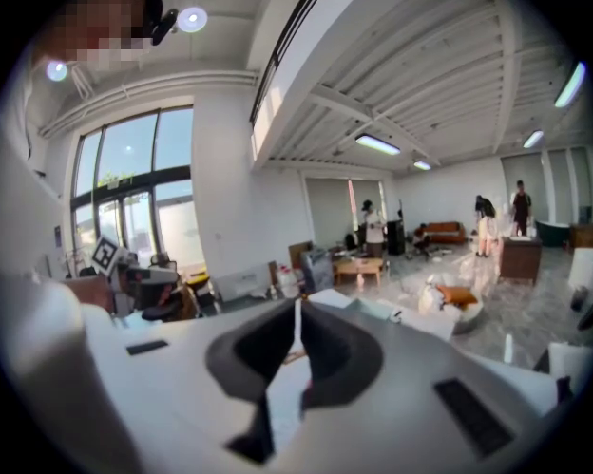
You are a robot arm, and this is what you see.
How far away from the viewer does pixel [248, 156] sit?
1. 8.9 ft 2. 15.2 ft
1.
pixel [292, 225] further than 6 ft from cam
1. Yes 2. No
1.
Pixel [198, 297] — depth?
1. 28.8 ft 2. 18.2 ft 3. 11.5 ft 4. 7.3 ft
4.
